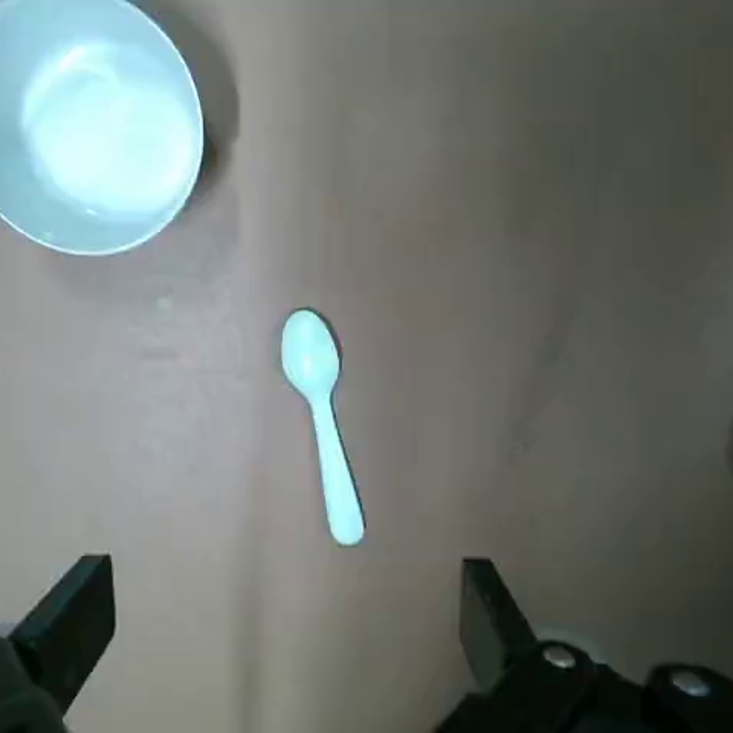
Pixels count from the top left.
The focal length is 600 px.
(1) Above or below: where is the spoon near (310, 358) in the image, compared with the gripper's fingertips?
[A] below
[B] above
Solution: [B]
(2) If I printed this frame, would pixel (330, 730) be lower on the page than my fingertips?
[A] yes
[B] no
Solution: [A]
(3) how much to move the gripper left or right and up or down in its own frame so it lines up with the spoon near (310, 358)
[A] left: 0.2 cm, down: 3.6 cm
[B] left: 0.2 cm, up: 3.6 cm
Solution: [B]
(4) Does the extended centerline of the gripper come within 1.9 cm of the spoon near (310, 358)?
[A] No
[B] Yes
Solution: [A]
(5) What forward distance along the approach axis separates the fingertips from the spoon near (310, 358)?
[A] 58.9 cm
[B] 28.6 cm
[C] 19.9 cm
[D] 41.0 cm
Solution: [C]
